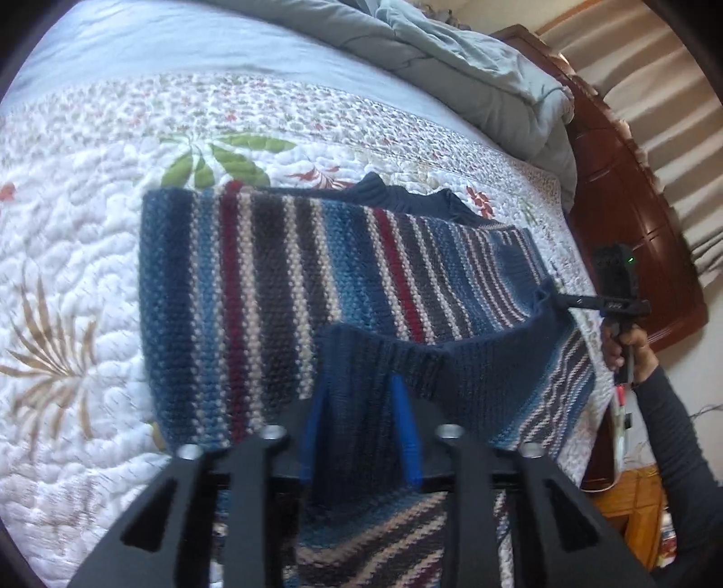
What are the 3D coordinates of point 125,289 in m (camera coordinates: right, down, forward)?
(-0.133, -0.010, 0.114)

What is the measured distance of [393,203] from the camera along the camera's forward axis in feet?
0.827

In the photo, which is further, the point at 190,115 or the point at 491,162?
the point at 491,162

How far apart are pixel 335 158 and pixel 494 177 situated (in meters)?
0.392

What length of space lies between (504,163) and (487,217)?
33.5 cm

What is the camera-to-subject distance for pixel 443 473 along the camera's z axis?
6.2 cm

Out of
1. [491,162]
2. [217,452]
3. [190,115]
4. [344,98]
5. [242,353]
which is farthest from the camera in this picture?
[491,162]

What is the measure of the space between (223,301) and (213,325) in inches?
0.52

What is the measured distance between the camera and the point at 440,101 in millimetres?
557

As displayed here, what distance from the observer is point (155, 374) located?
9.5 centimetres

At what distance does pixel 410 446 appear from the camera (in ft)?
0.246

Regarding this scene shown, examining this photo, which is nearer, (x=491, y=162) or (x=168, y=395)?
(x=168, y=395)

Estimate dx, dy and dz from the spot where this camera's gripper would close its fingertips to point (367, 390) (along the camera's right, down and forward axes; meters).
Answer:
(0.003, 0.007, 0.003)

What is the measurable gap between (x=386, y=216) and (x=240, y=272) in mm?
120

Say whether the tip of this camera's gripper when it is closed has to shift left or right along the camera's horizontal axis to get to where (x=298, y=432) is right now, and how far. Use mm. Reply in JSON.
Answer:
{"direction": "left", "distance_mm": 19}

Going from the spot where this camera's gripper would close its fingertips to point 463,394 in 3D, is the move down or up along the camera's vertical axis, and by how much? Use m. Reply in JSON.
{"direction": "down", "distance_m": 0.024}

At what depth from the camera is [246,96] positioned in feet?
0.764

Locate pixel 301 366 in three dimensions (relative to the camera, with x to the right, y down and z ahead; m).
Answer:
(-0.029, 0.029, 0.131)

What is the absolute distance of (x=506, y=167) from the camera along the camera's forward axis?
56.7 cm

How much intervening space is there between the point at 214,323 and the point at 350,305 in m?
0.075

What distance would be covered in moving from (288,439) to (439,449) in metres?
0.045

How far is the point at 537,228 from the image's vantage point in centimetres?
52.9

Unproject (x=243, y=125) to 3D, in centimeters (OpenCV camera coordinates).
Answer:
(-11.5, -17.7, 21.1)

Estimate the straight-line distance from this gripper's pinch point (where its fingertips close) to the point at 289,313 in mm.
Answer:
48

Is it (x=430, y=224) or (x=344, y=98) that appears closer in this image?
(x=430, y=224)

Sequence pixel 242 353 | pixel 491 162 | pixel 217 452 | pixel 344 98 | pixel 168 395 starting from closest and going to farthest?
pixel 217 452 < pixel 168 395 < pixel 242 353 < pixel 344 98 < pixel 491 162

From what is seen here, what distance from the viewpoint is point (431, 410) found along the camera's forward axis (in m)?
0.095
